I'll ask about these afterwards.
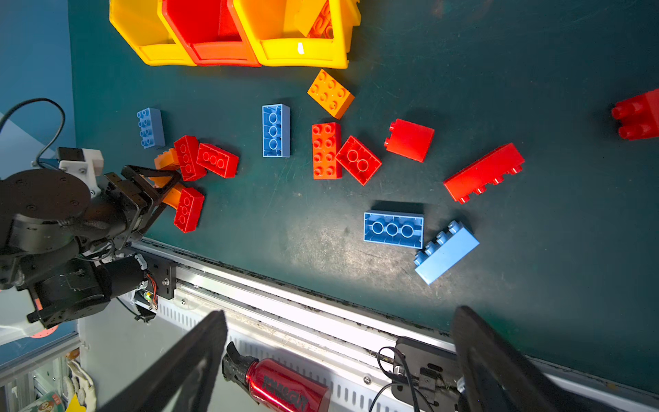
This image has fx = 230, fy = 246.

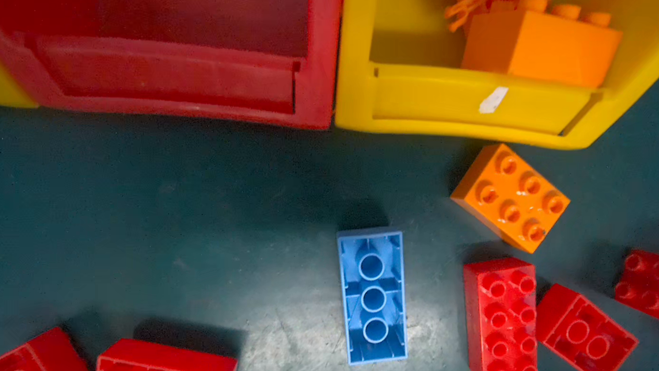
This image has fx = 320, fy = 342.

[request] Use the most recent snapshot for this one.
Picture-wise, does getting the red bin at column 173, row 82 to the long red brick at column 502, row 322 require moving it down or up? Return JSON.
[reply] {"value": "down"}
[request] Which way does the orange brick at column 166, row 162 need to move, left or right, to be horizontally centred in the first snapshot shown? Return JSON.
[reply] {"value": "right"}
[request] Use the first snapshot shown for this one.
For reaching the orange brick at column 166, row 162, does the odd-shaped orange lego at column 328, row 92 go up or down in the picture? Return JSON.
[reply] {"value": "down"}
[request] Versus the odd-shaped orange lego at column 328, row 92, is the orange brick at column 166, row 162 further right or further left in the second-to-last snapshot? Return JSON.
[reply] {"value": "left"}
